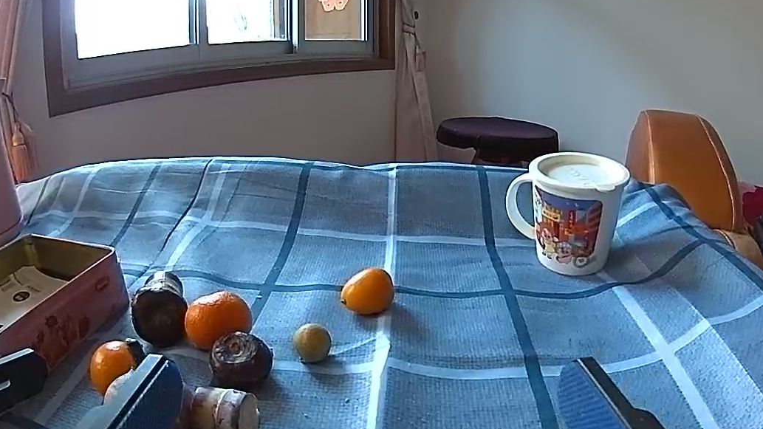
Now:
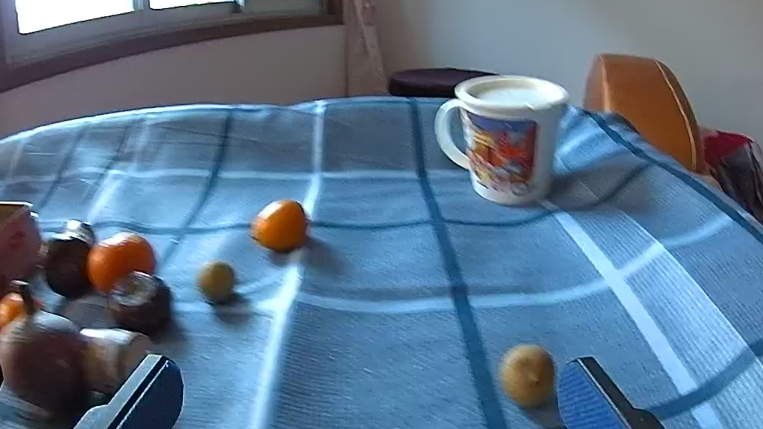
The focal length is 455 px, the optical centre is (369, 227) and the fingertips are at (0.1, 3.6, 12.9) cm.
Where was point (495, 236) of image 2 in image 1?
[559, 308]
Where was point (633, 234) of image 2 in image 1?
[682, 310]
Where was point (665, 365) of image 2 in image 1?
out of view
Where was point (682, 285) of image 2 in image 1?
[723, 359]
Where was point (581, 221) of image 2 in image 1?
[636, 295]
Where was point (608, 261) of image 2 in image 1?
[660, 335]
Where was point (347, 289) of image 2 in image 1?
[432, 356]
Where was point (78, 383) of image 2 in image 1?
out of view
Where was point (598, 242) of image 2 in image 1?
[652, 317]
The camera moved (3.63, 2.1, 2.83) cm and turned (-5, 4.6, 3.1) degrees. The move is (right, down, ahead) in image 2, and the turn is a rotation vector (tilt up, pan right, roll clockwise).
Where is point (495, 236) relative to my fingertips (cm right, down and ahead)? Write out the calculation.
Match in image 1: (559, 308)
Lens distortion: too large to triangulate
Estimated depth ≈ 33.6 cm
Right of the camera ≈ 9.6 cm
Down from the camera ≈ 0.7 cm
From the fingertips = (right, down, depth) - fingertips = (9.6, 0.7, 33.6) - (0.1, 3.6, 12.9) = (9.5, -2.9, 20.7) cm
Is that point where the fingertips would close? no
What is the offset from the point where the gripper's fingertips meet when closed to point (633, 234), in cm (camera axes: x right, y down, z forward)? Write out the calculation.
Match in image 1: (682, 310)
Lens distortion: too large to triangulate
Estimated depth ≈ 27.5 cm
Right of the camera ≈ 18.2 cm
Down from the camera ≈ 0.4 cm
From the fingertips = (right, down, depth) - fingertips = (18.2, 0.4, 27.5) - (0.1, 3.6, 12.9) = (18.1, -3.2, 14.6) cm
Is that point where the fingertips would close? no
